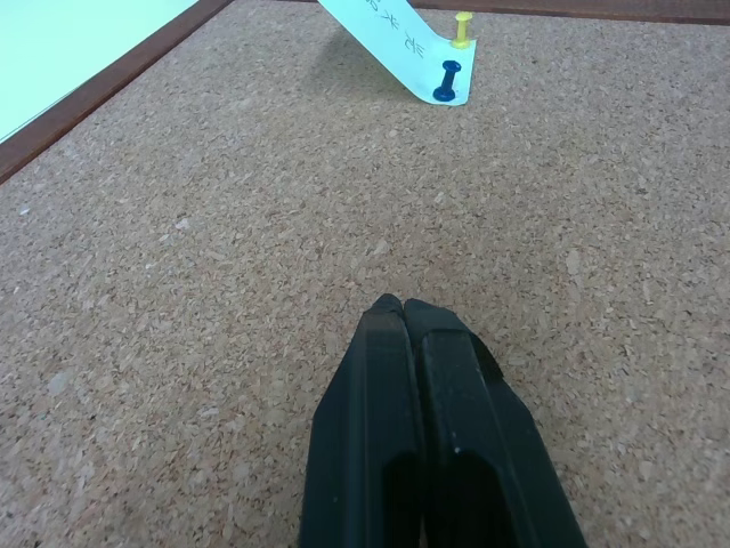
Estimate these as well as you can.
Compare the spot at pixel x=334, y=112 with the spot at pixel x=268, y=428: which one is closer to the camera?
The spot at pixel x=268, y=428.
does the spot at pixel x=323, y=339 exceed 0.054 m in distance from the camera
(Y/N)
Y.
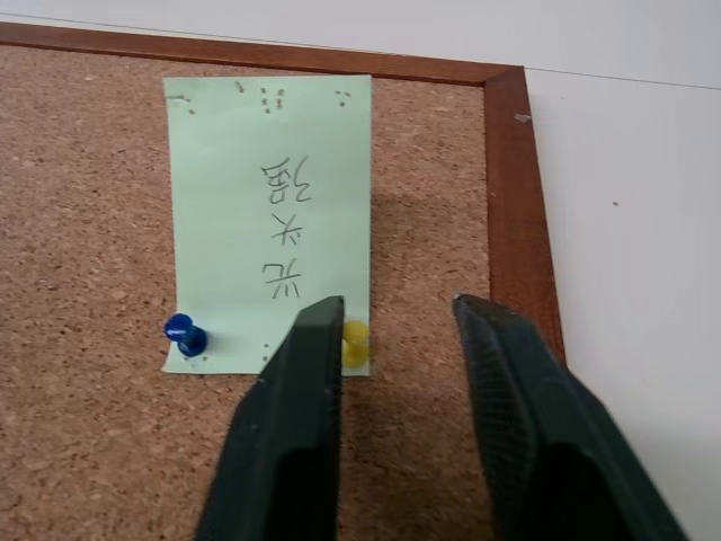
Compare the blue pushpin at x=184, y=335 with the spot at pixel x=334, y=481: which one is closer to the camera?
The spot at pixel x=334, y=481.
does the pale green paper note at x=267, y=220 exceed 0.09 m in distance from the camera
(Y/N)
Y.
